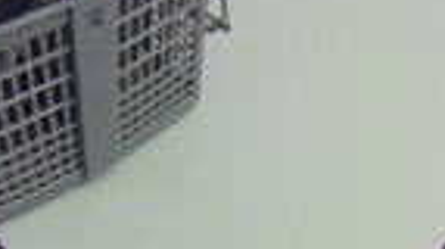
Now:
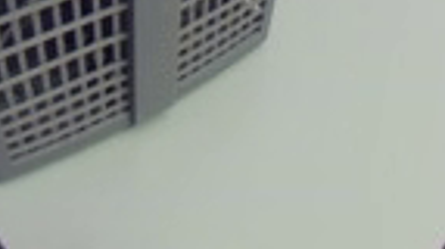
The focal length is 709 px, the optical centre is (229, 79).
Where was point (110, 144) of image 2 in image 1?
[67, 198]
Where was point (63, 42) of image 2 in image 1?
[22, 107]
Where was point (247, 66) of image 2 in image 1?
[184, 125]
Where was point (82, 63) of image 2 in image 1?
[39, 126]
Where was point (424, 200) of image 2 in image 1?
[344, 227]
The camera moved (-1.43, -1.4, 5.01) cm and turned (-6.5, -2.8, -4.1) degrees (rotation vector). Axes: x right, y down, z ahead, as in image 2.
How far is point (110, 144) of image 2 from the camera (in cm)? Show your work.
Match in image 1: (67, 198)
Lens distortion: too large to triangulate
Depth ~ 29.5 cm
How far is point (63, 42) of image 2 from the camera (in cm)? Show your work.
Match in image 1: (22, 107)
Lens distortion: too large to triangulate
Depth ~ 23.4 cm
